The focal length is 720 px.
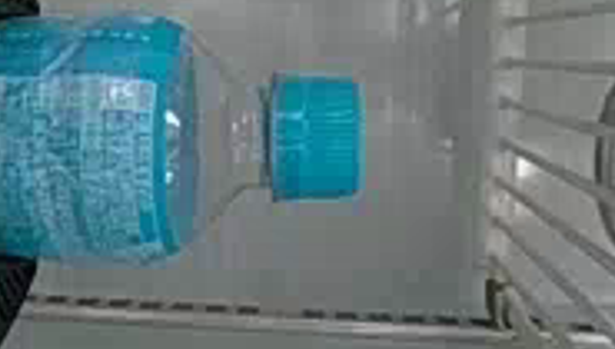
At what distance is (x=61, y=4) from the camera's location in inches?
12.80

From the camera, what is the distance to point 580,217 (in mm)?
321

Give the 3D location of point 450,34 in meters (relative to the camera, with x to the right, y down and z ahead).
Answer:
(0.063, -0.063, 0.323)

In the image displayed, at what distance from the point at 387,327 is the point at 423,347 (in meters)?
0.017

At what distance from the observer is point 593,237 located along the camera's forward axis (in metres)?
0.319

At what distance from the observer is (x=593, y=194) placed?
0.665 ft

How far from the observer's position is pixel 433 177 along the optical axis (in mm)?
332

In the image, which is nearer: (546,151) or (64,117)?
(64,117)

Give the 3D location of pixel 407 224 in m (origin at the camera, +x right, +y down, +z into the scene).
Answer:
(0.045, 0.022, 0.334)

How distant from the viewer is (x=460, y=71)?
325mm

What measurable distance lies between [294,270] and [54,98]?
208 mm

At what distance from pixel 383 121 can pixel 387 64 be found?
0.026 meters

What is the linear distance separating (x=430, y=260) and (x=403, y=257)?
0.012 metres

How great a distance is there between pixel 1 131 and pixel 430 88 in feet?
0.724

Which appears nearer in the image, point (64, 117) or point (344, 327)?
point (64, 117)

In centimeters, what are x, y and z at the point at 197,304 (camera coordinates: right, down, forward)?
(-4.9, 5.7, 31.9)

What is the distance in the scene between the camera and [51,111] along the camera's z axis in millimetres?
142

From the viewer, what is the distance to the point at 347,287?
338mm

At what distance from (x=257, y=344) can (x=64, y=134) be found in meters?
0.168

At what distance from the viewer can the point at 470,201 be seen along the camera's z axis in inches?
13.08
